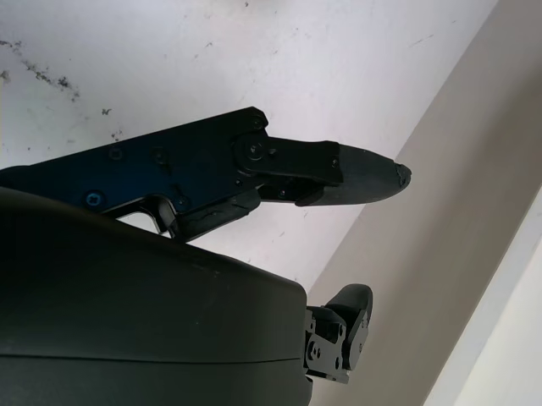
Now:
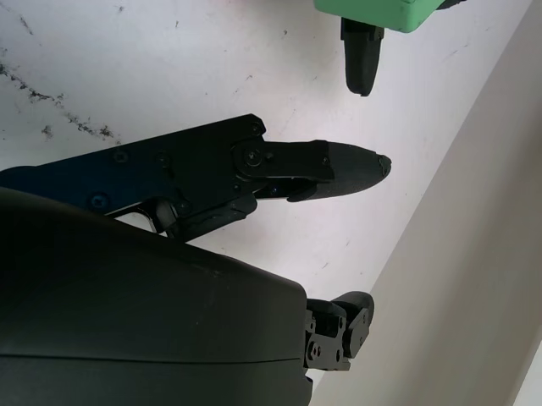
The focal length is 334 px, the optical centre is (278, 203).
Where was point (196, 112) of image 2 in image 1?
[155, 73]
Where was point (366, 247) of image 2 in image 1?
[325, 222]
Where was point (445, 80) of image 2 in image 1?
[409, 68]
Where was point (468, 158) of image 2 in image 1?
[429, 145]
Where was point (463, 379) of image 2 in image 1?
[408, 348]
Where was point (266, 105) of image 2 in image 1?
[226, 74]
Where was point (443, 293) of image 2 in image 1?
[396, 270]
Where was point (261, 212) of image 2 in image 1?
hidden
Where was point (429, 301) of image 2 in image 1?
[383, 277]
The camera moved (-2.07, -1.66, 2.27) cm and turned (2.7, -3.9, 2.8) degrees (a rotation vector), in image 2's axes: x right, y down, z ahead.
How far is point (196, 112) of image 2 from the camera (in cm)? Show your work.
In image 1: (155, 73)
Lens distortion: small
With the camera's turn undone = (155, 73) rotated by (-2.7, 3.9, -2.8) degrees = (176, 99)
Disparity in x = 176 - 196 = -20 px
Pixels from centre = 176 - 278 = -102 px
Depth = (focal length * move right - pixels from centre * move ahead) / disparity = (334 * (-2.07) - (-102) * 2.27) / (-20) = (-691.38 - (-231.54)) / (-20) = -459.84 / (-20) = 23.0 cm
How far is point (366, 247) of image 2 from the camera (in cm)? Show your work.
In image 1: (325, 222)
Lens distortion: small
With the camera's turn undone = (325, 222) rotated by (-2.7, 3.9, -2.8) degrees = (350, 235)
Disparity in x = 350 - 366 = -16 px
Pixels from centre = 350 - 278 = 72 px
Depth = (focal length * move right - pixels from centre * move ahead) / disparity = (334 * (-2.07) - 72 * 2.27) / (-16) = (-691.38 - 163.44) / (-16) = -854.82 / (-16) = 53.4 cm
